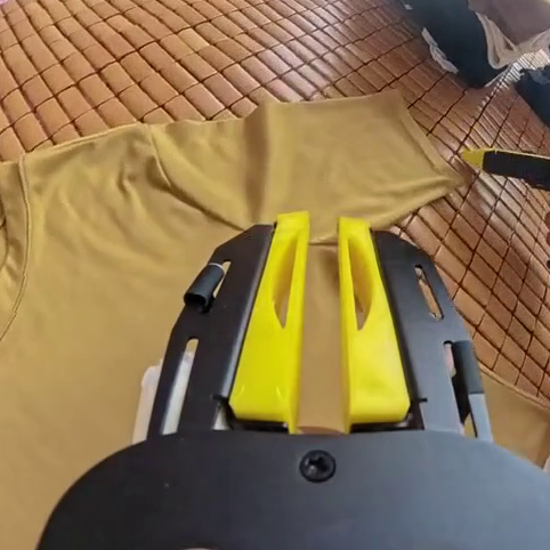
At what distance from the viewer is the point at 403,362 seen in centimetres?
7.1

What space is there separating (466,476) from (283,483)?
0.104 feet

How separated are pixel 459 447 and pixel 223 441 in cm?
4.3

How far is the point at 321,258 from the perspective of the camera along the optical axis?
0.882ft

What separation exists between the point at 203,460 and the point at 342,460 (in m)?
0.025

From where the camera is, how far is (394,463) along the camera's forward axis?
0.050m

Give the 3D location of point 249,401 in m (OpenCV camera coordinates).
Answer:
(-0.006, 0.027, 0.069)

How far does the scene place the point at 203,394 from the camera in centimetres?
7.0

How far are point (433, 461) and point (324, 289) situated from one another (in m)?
0.216

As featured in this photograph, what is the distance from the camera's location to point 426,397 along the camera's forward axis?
63mm

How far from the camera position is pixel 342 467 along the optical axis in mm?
51

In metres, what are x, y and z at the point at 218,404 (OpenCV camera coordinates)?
(-0.013, 0.028, 0.068)

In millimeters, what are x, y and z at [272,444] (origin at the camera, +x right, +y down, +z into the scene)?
(-1, 31, 56)

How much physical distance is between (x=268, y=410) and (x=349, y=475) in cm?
2.3

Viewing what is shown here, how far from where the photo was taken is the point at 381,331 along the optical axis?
78 millimetres

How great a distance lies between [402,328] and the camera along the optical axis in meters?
0.077

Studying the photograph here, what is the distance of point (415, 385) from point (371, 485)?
0.026m

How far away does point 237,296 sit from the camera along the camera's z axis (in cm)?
9.0
